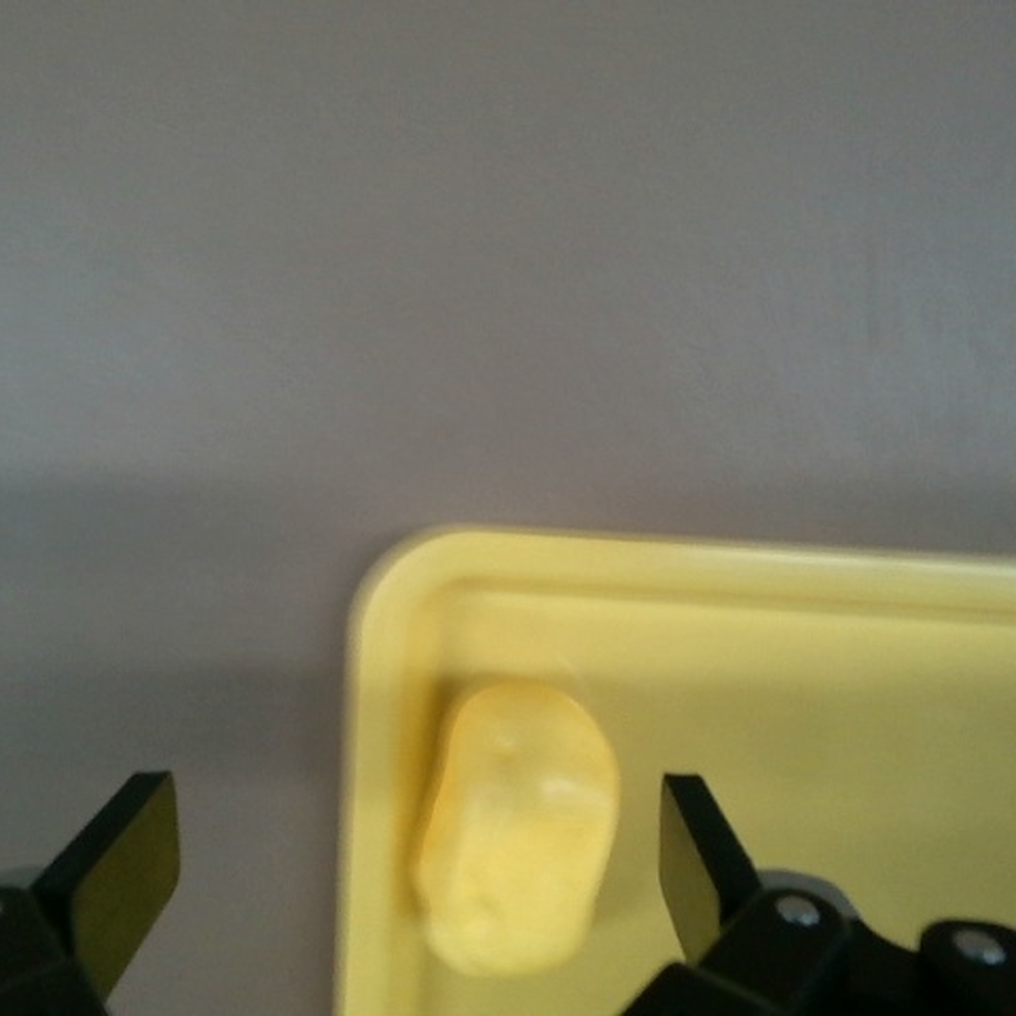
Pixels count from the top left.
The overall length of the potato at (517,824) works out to 9.7 cm.
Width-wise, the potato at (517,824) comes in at 6.1 cm.
